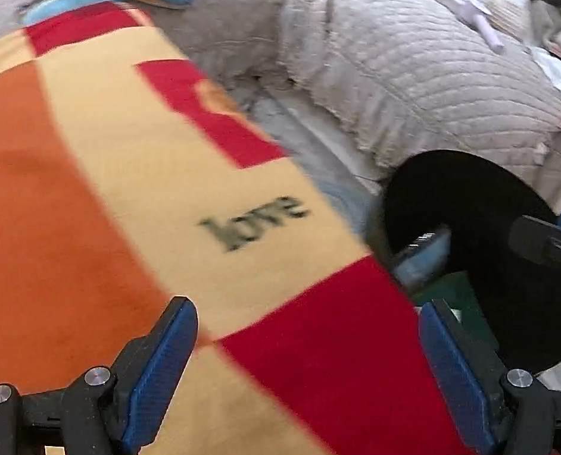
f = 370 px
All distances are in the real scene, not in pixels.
the point at 511,254–the point at 167,89 distance: 35.0 cm
camera-to-point at 511,254 distance: 31.1 cm
range to the point at 167,89: 26.8 cm
the point at 262,232 depth value: 19.8 cm
sensor-to-point at 246,292 distance: 17.3 cm
estimated depth of the point at 535,3: 70.6 cm
